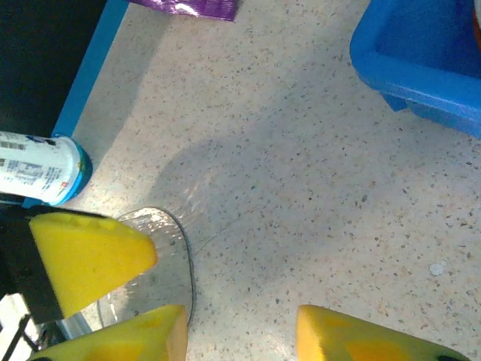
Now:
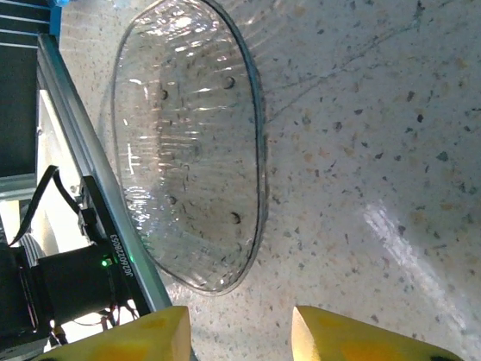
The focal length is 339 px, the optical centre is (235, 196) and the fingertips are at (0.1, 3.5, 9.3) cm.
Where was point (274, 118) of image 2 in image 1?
[195, 255]
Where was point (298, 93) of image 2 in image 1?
[204, 244]
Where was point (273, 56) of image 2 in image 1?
[192, 230]
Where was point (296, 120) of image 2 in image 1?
[204, 255]
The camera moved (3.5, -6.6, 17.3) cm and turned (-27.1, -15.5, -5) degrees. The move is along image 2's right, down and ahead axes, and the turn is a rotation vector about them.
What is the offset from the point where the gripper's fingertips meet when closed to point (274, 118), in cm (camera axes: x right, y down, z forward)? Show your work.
In image 1: (195, 255)
Lens distortion: small
Corrected for the turn = (195, 255) rotated by (27.1, 15.5, 5) degrees = (291, 90)
Parallax in y = 90 - 118 = -28 px
Pixels from centre = 90 - 196 = -106 px
Depth = (focal length * move down - pixels from centre * move ahead) / parallax = (339 * (-6.6) - (-106) * 17.3) / (-28) = (-2237.4 - (-1833.8)) / (-28) = -403.6 / (-28) = 14.4 cm
Right of the camera = (x - centre x) * depth / focal length = (274 - 235) * 14.4 / 339 = 1.7 cm
Down from the camera = (y - centre y) * depth / focal length = (118 - 196) * 14.4 / 339 = -3.3 cm
From the fingertips = (right, down, depth) - fingertips = (1.7, -3.3, 14.4) - (0.1, 3.5, 9.3) = (1.6, -6.8, 5.1) cm
Would closing now pinch that exact spot? no
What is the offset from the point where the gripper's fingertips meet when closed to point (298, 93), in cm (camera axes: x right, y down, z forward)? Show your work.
In image 1: (204, 244)
Lens distortion: small, but the parallax is too slight for a reliable depth
Estimated depth ≈ 13.0 cm
Right of the camera = (x - centre x) * depth / focal length = (298 - 235) * 13.0 / 339 = 2.4 cm
Down from the camera = (y - centre y) * depth / focal length = (93 - 196) * 13.0 / 339 = -3.9 cm
From the fingertips = (right, down, depth) - fingertips = (2.4, -3.9, 13.0) - (0.1, 3.5, 9.3) = (2.3, -7.4, 3.7) cm
Would closing now pinch that exact spot? no
